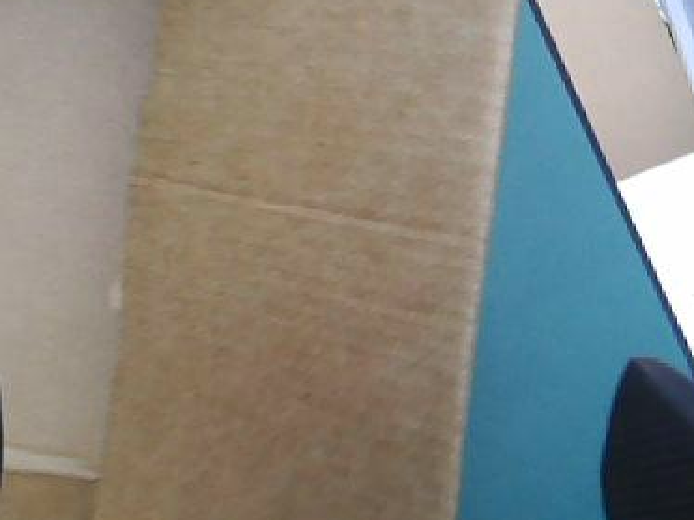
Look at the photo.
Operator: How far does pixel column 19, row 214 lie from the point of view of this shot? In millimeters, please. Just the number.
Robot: 290
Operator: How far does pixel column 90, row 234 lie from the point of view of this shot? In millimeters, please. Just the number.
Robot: 291
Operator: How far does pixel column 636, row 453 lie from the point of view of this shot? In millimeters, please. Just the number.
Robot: 116
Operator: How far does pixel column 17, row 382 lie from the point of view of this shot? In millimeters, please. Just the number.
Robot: 291
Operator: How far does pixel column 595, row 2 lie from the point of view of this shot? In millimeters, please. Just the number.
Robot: 441
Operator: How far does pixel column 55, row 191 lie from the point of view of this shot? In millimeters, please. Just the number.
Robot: 290
